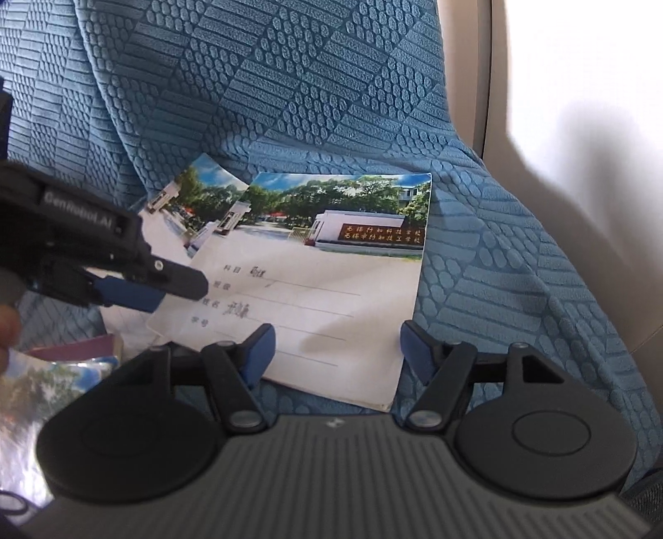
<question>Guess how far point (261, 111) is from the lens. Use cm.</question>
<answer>28.5 cm</answer>
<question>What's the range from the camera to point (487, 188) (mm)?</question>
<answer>236 mm</answer>
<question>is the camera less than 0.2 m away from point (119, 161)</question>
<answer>no</answer>
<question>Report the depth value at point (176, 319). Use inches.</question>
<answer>7.7 in</answer>
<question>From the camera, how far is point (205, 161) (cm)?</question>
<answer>30.9 cm</answer>
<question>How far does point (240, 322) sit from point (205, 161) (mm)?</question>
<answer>208 mm</answer>
